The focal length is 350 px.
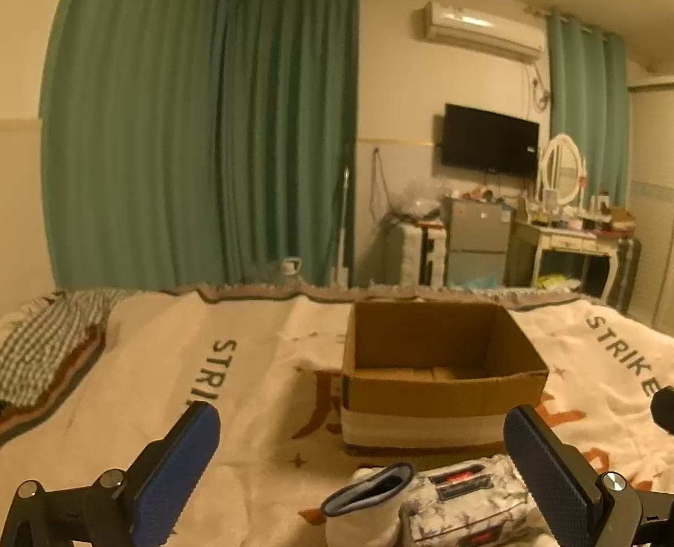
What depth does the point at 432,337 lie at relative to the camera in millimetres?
481

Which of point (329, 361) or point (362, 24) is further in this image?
point (362, 24)

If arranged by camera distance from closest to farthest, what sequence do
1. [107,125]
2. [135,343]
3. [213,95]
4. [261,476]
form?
[261,476] < [135,343] < [107,125] < [213,95]

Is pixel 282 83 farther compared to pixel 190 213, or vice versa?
pixel 282 83

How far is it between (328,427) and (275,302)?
1.110ft

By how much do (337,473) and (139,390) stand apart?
29.9 cm

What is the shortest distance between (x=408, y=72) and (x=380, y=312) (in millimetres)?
2110

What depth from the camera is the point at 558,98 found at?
1929 mm

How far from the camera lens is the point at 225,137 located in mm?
2063

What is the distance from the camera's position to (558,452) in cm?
6.9

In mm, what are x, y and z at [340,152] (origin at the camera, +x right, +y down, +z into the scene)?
(17, -810, 2223)

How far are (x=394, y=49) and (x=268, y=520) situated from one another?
2483 mm

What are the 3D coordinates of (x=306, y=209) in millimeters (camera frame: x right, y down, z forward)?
(-206, -427, 2290)

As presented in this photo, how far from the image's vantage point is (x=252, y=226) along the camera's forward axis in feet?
7.589

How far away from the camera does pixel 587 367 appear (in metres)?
0.461

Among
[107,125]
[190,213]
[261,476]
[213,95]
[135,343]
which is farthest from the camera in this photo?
[213,95]

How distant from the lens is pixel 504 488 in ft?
0.724

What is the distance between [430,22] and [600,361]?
2223 millimetres

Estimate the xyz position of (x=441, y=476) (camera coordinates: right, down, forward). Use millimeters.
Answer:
(88, 171, 248)

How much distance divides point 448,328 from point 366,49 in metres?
2.191

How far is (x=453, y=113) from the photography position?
1.991m

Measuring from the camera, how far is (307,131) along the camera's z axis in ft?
7.085

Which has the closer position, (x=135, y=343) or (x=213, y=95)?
(x=135, y=343)
